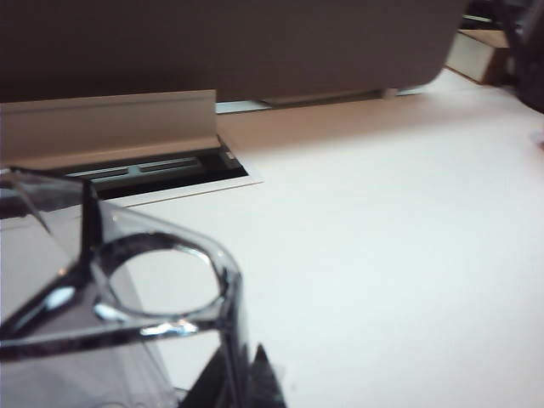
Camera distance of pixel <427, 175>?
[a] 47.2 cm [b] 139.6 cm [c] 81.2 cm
[a] 47.2 cm
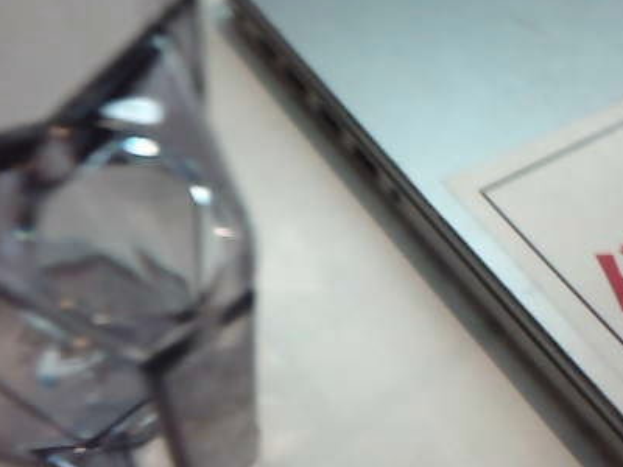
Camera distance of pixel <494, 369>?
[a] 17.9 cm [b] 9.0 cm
[a] 17.9 cm
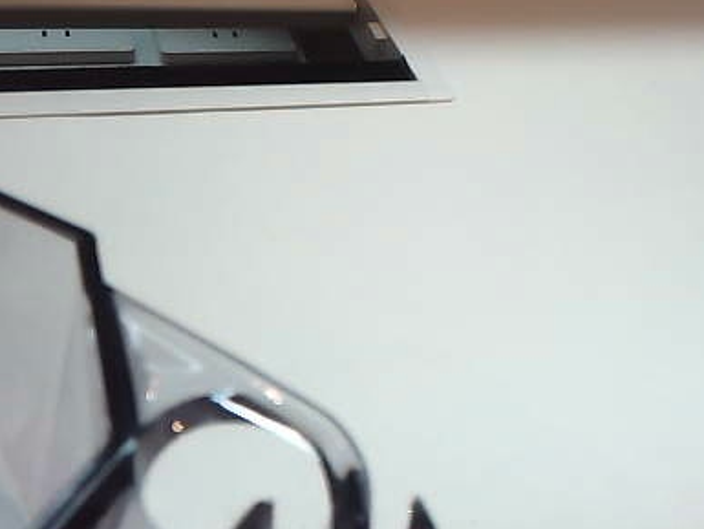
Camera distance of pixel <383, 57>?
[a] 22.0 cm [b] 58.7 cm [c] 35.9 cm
[c] 35.9 cm
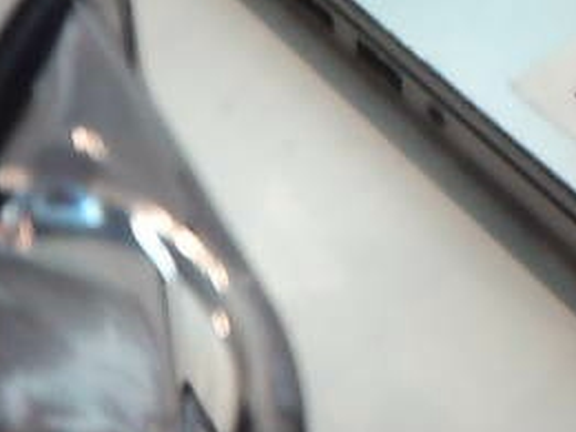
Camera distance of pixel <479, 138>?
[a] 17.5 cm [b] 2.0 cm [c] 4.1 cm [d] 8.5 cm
[a] 17.5 cm
